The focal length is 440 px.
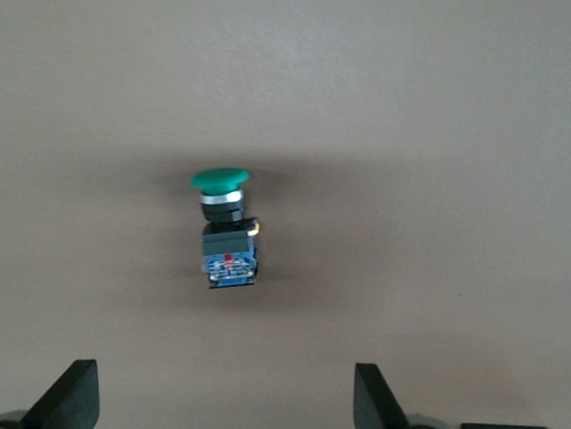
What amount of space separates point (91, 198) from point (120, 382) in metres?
0.151

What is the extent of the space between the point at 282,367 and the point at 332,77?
0.721ft

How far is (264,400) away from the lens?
0.349 meters

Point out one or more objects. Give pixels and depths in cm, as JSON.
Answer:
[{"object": "button", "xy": [226, 230], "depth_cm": 28.8}]

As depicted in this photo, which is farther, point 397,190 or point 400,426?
point 397,190

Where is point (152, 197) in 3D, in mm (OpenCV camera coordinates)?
(-96, -13, 309)

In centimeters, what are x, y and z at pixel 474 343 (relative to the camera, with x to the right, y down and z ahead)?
(14.4, 9.9, 34.2)

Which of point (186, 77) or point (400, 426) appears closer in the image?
point (400, 426)

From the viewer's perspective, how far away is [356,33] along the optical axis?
11.34 inches

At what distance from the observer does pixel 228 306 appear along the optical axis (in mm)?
330

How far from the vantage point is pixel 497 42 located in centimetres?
29.2

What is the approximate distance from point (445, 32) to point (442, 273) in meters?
0.167

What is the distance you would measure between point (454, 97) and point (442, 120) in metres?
0.016

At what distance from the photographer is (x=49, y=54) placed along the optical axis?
0.934ft

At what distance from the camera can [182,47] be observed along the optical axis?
287mm

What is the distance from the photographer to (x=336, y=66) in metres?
0.292

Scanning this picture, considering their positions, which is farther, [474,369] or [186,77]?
[474,369]

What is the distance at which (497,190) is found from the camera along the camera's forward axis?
0.315 meters
